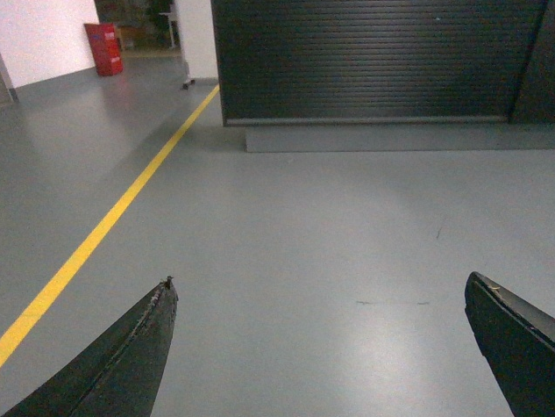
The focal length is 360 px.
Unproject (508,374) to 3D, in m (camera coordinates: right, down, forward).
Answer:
(0.055, 0.040, 0.081)

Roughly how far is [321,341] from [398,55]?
1250mm

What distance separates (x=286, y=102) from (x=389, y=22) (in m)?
0.53

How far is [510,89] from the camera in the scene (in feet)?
5.00

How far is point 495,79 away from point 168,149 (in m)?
1.59

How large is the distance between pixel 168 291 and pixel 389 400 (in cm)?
69.8

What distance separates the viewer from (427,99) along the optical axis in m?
1.56

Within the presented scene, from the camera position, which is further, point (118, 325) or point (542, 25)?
point (542, 25)

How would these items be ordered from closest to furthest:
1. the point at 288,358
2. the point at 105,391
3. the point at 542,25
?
the point at 105,391 < the point at 288,358 < the point at 542,25

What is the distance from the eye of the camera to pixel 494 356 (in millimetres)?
85

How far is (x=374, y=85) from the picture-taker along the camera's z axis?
60.63 inches

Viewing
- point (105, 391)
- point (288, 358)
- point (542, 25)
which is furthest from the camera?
point (542, 25)

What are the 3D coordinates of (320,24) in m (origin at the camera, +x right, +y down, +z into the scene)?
(0.176, -0.758, 1.445)

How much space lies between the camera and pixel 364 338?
0.78m

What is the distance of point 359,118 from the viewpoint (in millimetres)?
1610

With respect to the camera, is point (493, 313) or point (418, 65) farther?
point (418, 65)

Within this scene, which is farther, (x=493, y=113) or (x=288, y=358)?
(x=493, y=113)

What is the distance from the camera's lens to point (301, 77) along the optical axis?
1.55 meters

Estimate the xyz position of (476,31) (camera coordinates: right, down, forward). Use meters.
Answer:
(0.816, -0.729, 1.422)

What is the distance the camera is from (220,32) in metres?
1.47

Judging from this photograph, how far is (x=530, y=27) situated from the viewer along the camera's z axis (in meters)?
1.41

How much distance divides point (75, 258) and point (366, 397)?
2.982ft
